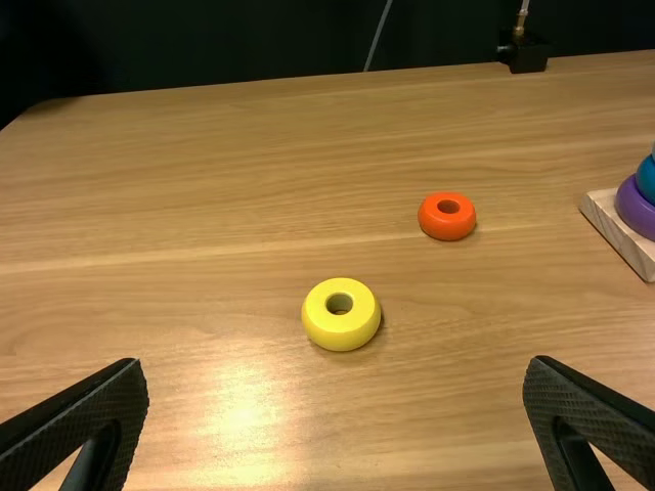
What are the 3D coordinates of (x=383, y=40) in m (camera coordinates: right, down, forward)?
(0.076, -0.297, 0.582)

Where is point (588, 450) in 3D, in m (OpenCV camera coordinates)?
(0.042, 0.034, 0.065)

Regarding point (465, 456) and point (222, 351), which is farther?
point (222, 351)

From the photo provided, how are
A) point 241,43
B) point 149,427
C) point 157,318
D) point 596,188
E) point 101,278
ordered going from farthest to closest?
point 241,43
point 596,188
point 101,278
point 157,318
point 149,427

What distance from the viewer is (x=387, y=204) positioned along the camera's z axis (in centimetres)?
34.3

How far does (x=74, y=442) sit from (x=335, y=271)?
0.23 meters

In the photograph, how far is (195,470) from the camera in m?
0.20

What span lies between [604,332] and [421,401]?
0.12 meters

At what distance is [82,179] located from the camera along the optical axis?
0.40 meters

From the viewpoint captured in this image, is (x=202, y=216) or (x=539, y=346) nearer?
(x=539, y=346)

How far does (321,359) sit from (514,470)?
11.1cm

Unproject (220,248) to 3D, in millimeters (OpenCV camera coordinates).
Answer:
(-87, 4, 314)

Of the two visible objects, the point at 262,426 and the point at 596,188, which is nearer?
the point at 262,426

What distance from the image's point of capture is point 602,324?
242mm

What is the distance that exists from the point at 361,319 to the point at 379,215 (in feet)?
0.40

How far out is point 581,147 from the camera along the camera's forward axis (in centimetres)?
39.0

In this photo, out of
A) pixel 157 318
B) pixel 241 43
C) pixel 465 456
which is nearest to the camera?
pixel 465 456

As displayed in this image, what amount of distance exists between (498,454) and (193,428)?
155 millimetres

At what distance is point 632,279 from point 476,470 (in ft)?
0.58

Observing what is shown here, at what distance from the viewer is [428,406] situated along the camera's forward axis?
211 millimetres

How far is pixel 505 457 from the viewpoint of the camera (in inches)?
7.50

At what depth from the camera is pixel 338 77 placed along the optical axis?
0.56m

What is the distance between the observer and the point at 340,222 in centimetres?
32.8
